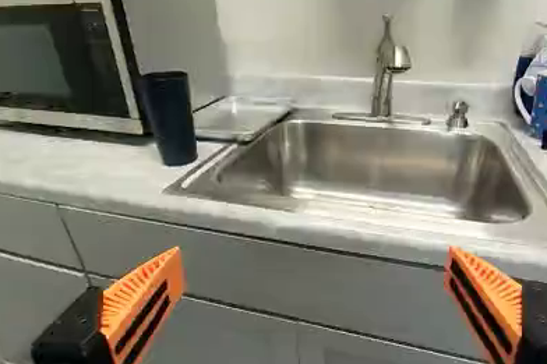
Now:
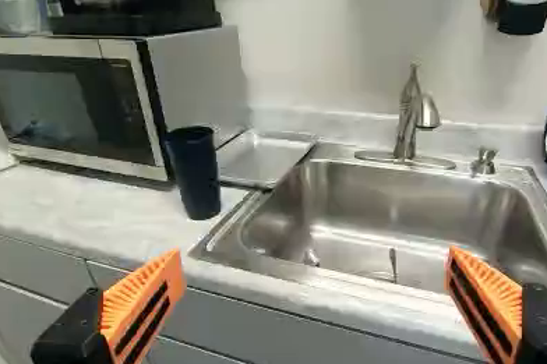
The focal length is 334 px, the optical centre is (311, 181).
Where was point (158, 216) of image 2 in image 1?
[133, 164]
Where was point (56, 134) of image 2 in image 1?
[28, 93]
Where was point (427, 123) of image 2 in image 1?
[399, 64]
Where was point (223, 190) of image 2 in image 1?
[200, 143]
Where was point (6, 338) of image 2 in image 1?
out of view
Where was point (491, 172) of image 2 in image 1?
[465, 126]
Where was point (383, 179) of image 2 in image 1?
[361, 140]
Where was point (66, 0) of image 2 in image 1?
out of view
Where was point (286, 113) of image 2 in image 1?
[265, 79]
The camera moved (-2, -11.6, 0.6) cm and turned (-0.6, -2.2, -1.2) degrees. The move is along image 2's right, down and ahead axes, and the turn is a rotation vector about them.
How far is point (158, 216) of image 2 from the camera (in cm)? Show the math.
Match in image 1: (133, 164)
Lens distortion: small
Corrected for the turn = (133, 164) rotated by (0.6, 2.2, 1.2) degrees = (149, 157)
Parallax in y = 157 - 216 = -59 px
Pixels from centre = 157 - 181 = -24 px
Depth = (focal length · move down - pixels from centre · move ahead) / parallax = (334 · (-11.6) - (-24) · 0.6) / (-59) = (-3874.4 - (-14.4)) / (-59) = -3860 / (-59) = 65.4 cm
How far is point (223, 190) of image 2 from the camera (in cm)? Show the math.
Match in image 1: (200, 143)
Lens distortion: small
Corrected for the turn = (200, 143) rotated by (0.6, 2.2, 1.2) degrees = (215, 138)
Parallax in y = 138 - 190 = -52 px
Pixels from centre = 138 - 181 = -43 px
Depth = (focal length · move down - pixels from centre · move ahead) / parallax = (334 · (-11.6) - (-43) · 0.6) / (-52) = (-3874.4 - (-25.8)) / (-52) = -3848.6 / (-52) = 74.0 cm
